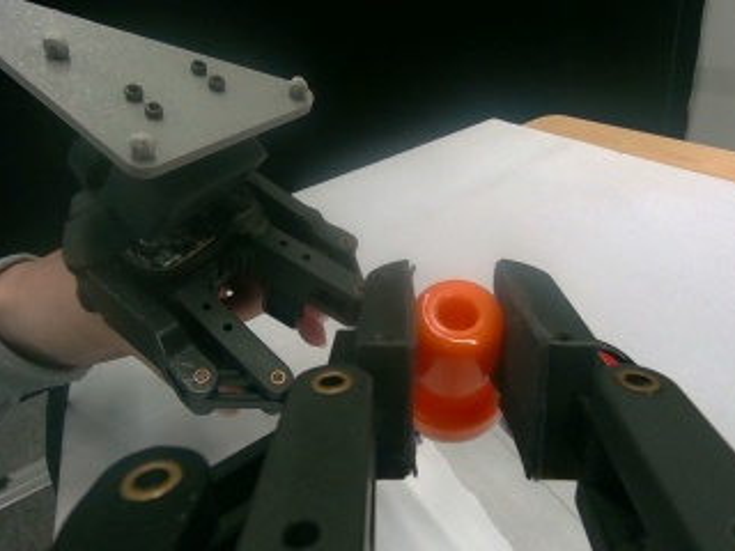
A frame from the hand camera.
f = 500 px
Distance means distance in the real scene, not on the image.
Please compute the straight-line distance between the point at x=145, y=301 and the point at x=292, y=154. Reply in plain English.
About 555 millimetres apart.
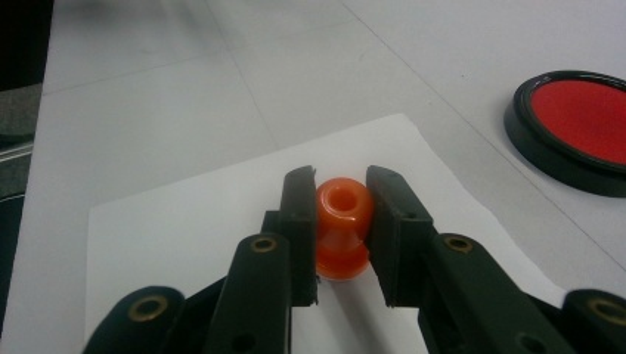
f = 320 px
Please compute the straight-line distance between the point at x=210, y=244 and the point at x=143, y=244. Reply in plain English.
About 26 millimetres apart.
